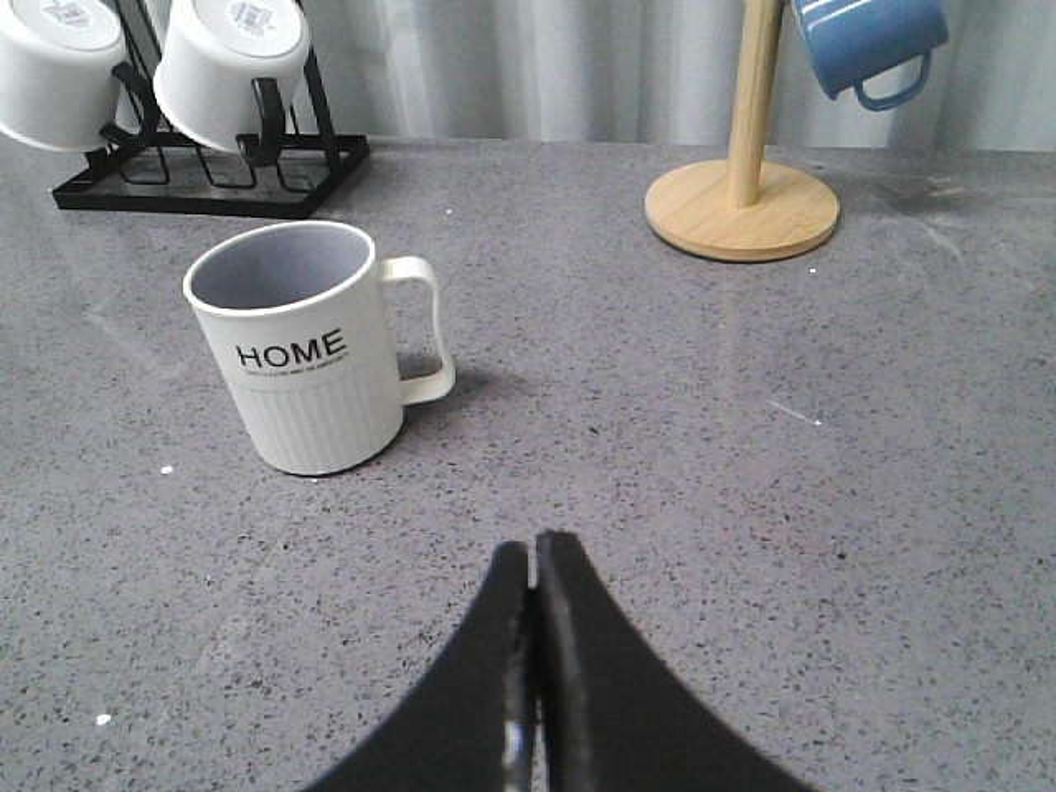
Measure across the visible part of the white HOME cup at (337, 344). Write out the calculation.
Actual span: about 11.6 cm
Opposite edges: (281, 223), (384, 446)
Span in the image = sqrt((384 - 281)^2 + (446 - 223)^2) = 246 px
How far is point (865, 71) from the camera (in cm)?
44.5
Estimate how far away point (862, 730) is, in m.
0.267
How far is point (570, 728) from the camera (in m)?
0.074
